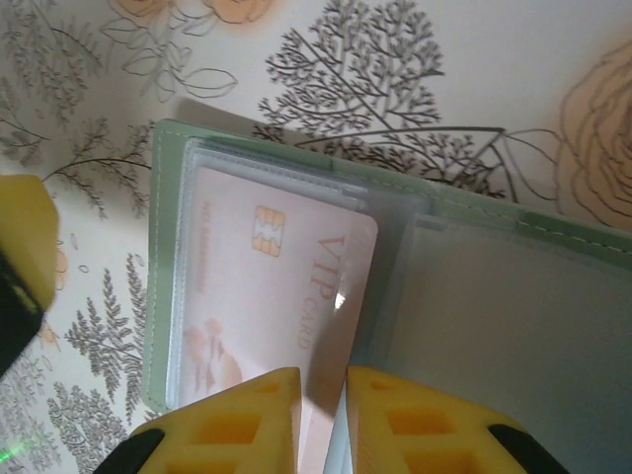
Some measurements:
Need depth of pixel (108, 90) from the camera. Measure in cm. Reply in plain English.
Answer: Pixel (108, 90) lies at roughly 13.6 cm from the camera.
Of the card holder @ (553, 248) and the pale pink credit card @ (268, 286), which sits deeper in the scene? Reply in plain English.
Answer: Of the two, the card holder @ (553, 248) and the pale pink credit card @ (268, 286), the farther is the pale pink credit card.
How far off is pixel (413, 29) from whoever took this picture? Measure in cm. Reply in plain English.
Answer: The depth at pixel (413, 29) is 8.4 cm.
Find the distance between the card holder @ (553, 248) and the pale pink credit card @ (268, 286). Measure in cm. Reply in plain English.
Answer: A string stretched from the card holder @ (553, 248) to the pale pink credit card @ (268, 286) would measure 7.0 cm.
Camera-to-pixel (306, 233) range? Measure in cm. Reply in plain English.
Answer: The distance between the lens and pixel (306, 233) is 10.1 cm.
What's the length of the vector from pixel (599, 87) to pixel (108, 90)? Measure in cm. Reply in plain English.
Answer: From pixel (599, 87) to pixel (108, 90) it is 14.5 cm.
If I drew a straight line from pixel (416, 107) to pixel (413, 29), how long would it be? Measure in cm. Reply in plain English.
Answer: The 3D distance between pixel (416, 107) and pixel (413, 29) comes to 1.7 cm.
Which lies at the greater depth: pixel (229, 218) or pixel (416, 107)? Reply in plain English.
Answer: Of pixel (229, 218) and pixel (416, 107), the one farther from the camera is pixel (229, 218).
